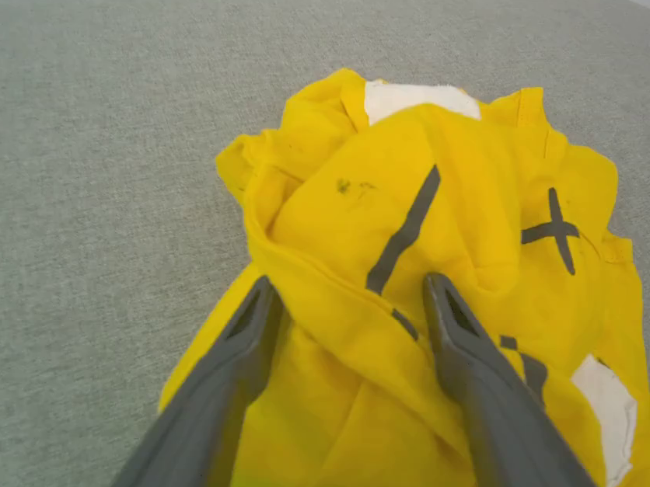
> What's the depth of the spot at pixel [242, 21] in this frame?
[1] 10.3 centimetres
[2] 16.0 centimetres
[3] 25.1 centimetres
3
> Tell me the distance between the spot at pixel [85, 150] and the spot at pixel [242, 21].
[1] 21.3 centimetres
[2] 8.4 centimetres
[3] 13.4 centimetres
3
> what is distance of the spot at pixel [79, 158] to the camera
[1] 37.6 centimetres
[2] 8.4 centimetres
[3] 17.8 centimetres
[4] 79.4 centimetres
3
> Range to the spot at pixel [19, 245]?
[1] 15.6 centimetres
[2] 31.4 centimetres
1
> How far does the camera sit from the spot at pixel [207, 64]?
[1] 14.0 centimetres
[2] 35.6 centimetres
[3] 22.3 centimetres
3
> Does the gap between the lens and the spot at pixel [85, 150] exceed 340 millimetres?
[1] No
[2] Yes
1
